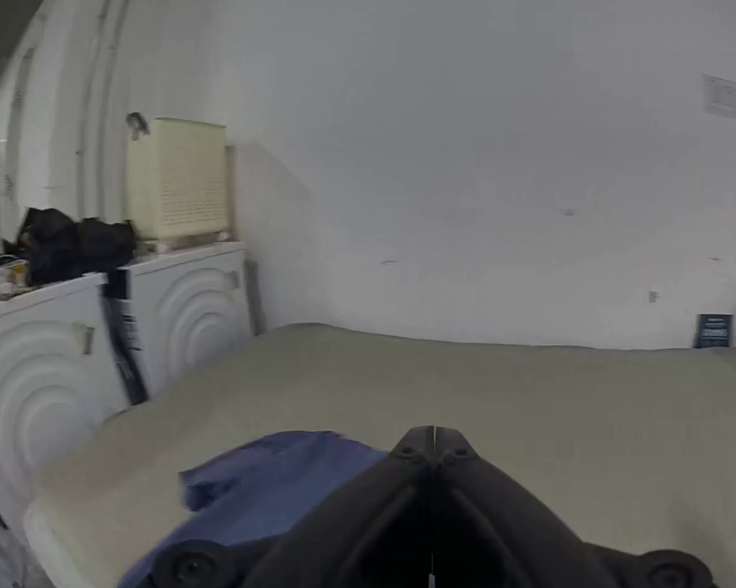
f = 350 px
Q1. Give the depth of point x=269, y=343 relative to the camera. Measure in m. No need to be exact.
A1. 1.21 meters

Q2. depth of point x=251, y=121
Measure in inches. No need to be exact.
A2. 54 inches

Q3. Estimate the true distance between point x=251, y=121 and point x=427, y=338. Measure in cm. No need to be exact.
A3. 119 centimeters

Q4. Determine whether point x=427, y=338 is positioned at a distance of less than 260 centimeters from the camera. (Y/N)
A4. Y

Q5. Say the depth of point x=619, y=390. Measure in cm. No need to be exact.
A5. 72 centimeters

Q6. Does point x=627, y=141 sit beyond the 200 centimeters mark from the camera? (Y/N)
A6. N

